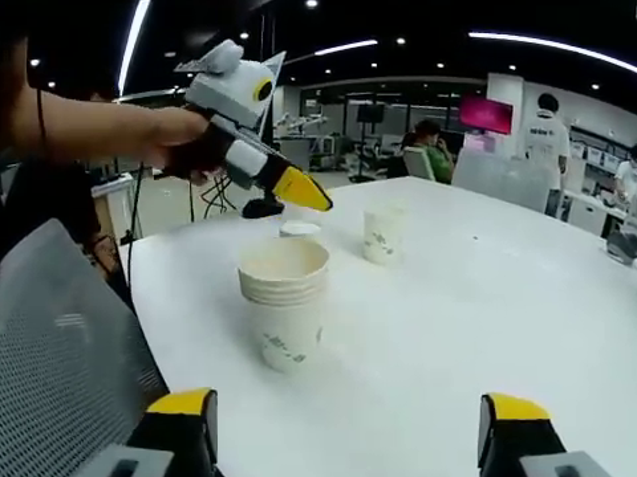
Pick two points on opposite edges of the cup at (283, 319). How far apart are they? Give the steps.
Physical size ~ 11.6 cm
Edges: (283, 237), (283, 370)
Size in pixels = 370 - 237 = 133 px
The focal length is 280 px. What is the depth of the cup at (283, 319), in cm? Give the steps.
Distance = focal length * physical size / size in pixels = 280 * 11.6 / 133 = 24.4 cm
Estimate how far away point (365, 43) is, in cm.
338.5
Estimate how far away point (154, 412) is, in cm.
7.3
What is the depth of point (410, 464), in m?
0.160
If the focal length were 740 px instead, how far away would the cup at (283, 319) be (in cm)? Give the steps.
Distance = focal length * physical size / size in pixels = 740 * 11.6 / 133 = 64.5 cm
